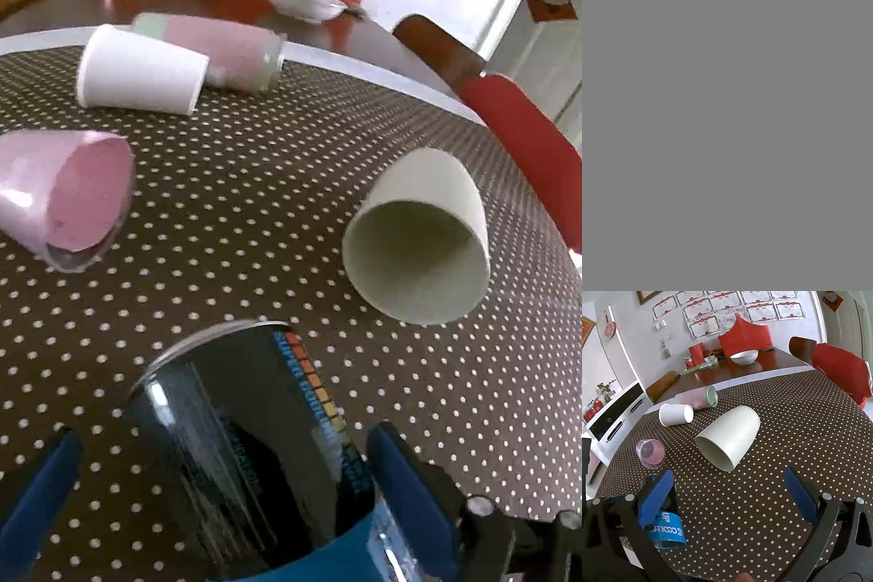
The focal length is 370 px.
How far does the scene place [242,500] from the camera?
8.3cm

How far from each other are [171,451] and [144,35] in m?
0.312

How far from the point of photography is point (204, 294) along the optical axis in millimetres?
183

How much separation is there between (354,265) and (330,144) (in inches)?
5.58

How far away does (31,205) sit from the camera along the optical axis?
122 mm

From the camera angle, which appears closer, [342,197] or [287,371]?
[287,371]

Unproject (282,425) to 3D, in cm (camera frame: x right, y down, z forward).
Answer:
(-0.2, 3.6, 9.4)

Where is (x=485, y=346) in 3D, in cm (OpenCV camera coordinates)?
(13.7, 3.5, 23.0)

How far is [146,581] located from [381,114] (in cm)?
44.7

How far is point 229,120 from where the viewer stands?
277mm

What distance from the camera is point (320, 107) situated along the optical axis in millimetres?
333

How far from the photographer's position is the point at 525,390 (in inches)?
8.82

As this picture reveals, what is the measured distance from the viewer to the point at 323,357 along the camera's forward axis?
7.28 inches

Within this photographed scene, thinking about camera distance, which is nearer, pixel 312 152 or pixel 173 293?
pixel 173 293

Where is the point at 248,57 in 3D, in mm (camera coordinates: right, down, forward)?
(-26, -199, 267)

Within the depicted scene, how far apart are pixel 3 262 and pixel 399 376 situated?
0.742 feet

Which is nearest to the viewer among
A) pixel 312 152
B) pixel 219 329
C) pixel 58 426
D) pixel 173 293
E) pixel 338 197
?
pixel 219 329

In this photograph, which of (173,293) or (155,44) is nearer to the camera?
(173,293)

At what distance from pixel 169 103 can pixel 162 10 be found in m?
0.391

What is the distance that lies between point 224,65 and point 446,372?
0.940 feet

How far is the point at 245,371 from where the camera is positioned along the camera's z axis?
0.099 metres

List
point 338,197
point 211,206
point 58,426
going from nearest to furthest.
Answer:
1. point 58,426
2. point 211,206
3. point 338,197

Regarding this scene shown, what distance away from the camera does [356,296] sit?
0.701ft
